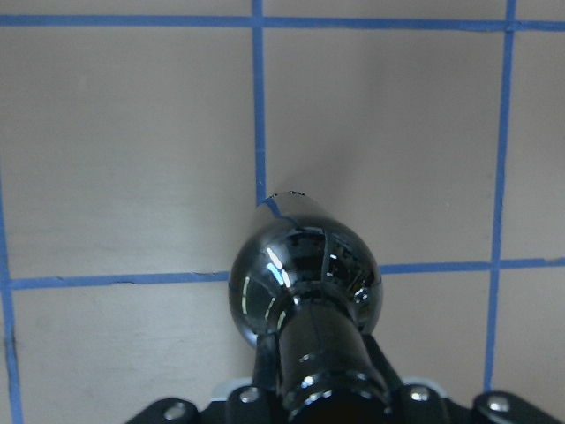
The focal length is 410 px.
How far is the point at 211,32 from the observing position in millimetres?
369

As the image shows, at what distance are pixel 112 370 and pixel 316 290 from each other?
32.2 centimetres

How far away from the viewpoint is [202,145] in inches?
14.99

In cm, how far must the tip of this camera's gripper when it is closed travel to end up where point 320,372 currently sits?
4.8

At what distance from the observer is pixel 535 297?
0.429 metres

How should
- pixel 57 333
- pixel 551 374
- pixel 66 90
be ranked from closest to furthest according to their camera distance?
pixel 66 90 < pixel 57 333 < pixel 551 374

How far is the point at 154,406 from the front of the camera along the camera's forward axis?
0.351 ft

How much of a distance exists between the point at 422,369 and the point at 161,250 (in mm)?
294

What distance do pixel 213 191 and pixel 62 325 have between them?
0.194 m

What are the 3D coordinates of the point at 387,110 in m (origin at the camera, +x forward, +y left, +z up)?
(0.391, -0.097, 0.096)

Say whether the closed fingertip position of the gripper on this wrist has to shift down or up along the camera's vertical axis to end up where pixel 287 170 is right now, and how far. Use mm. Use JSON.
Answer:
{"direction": "up", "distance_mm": 98}

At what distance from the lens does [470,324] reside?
0.427m

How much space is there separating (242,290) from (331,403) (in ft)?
0.286

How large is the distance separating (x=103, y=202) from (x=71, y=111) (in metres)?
0.086

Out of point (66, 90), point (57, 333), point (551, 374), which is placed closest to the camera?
point (66, 90)

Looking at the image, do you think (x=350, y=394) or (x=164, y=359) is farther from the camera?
(x=164, y=359)

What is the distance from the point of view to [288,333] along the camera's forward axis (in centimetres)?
14.4

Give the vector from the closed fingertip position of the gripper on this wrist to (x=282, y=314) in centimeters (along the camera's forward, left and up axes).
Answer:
(0.2, 1.4, 1.8)

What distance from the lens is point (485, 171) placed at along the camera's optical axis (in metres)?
0.407

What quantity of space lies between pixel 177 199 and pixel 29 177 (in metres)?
0.133

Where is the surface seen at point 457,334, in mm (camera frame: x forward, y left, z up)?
(427, -179, -129)

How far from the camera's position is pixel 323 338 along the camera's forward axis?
5.18 inches

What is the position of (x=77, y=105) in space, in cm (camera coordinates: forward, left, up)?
(36.7, 18.8, 9.5)

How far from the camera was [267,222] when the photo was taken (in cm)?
22.5

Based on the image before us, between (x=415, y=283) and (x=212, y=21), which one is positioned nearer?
(x=212, y=21)

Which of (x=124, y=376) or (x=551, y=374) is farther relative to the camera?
(x=551, y=374)

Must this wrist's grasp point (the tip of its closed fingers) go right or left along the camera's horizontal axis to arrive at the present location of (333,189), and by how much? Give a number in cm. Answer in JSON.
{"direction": "right", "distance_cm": 3.4}
